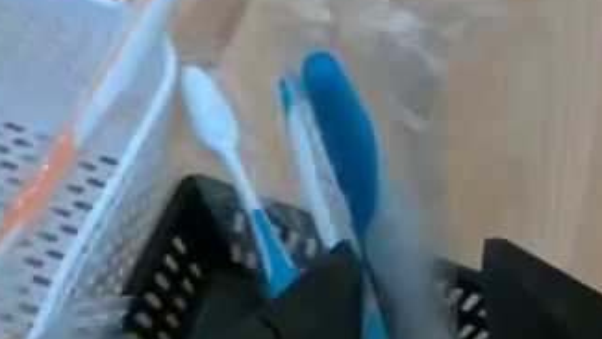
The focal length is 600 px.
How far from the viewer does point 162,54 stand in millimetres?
193

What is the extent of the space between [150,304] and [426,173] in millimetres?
136

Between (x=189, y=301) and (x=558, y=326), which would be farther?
(x=189, y=301)

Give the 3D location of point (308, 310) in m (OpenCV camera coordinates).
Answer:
(0.001, 0.018, 0.075)

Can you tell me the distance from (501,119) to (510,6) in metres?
0.073

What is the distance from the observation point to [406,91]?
0.959 ft

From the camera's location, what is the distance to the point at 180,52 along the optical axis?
0.293 m

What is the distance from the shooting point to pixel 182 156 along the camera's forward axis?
211mm

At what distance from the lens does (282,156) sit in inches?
10.80

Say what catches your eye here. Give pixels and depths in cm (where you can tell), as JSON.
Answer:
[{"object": "clear-wrapped blue toothbrush", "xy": [343, 149]}, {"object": "black basket", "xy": [184, 278], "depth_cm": 22.5}]

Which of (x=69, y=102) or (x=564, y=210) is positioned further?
(x=564, y=210)

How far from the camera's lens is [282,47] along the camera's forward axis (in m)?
0.298

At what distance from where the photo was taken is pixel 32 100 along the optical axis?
258mm

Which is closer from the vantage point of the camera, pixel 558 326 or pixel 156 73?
pixel 558 326

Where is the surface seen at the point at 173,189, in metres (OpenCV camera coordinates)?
(-0.043, 0.007, 0.210)

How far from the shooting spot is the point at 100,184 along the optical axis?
26.0 cm

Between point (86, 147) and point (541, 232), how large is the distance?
19.7 centimetres

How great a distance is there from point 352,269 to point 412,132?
20.1 centimetres
